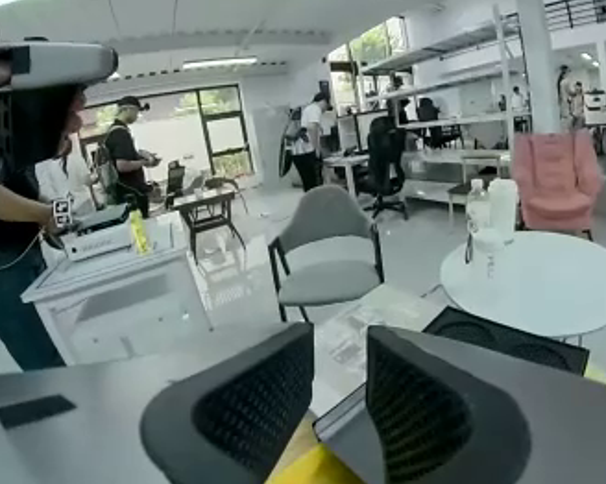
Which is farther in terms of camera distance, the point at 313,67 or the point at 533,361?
the point at 313,67

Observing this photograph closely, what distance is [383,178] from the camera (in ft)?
9.165

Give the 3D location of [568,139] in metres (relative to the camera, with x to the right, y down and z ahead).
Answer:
(2.161, -0.762, 1.601)

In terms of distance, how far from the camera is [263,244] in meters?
3.508

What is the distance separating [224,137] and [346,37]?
3.048 meters

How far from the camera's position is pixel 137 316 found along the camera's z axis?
102.3cm

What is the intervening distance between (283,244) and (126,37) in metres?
4.114

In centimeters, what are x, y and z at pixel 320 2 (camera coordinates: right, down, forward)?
(15.9, -324.5, 299.8)

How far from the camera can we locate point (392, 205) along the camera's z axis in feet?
10.843

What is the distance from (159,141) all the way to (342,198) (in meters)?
5.234

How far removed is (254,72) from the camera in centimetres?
496.5

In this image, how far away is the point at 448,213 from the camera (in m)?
2.921

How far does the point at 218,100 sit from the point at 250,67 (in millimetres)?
921

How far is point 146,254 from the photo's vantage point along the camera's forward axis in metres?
0.973

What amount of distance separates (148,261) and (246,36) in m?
4.317

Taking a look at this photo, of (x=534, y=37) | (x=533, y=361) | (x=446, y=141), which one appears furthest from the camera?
(x=446, y=141)

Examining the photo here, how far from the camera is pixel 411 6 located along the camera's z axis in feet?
9.108

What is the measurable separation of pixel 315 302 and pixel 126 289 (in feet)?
2.705

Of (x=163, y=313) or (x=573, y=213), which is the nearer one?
(x=163, y=313)

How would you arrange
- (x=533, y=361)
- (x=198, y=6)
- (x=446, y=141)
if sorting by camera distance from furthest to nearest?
(x=446, y=141) → (x=198, y=6) → (x=533, y=361)

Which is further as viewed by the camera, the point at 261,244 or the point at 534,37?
the point at 261,244

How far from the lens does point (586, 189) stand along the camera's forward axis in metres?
1.366

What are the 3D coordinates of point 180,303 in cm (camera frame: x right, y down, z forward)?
(-47.3, 24.5, 107.0)
